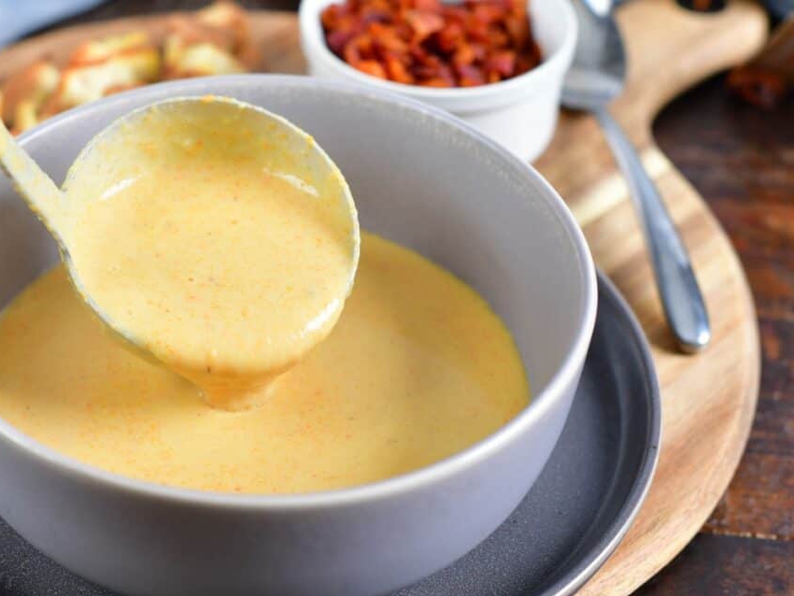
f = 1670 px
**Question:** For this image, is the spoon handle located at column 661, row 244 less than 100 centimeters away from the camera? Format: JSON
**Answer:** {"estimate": true}

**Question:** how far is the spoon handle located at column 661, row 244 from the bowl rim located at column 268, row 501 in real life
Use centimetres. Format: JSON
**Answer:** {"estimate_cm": 19.6}

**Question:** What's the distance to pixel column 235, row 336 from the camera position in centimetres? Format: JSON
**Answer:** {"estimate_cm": 41.8}

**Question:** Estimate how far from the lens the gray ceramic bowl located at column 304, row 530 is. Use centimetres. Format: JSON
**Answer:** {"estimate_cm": 35.9}

